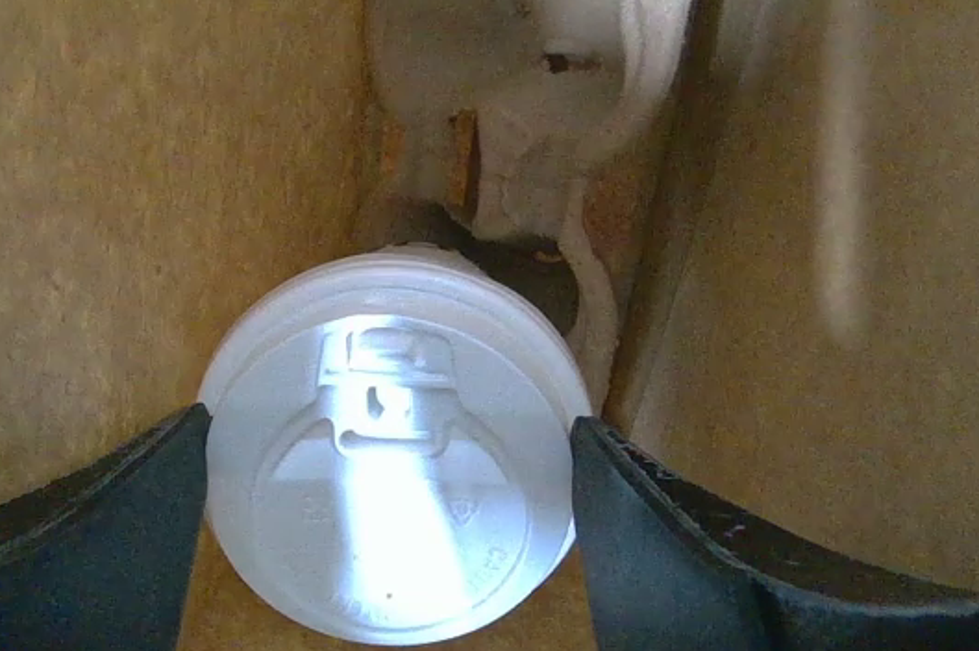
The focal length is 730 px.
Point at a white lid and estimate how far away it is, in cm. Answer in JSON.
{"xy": [393, 400], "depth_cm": 14.4}
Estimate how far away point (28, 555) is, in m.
0.077
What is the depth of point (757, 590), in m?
0.067
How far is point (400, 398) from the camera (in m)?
0.144
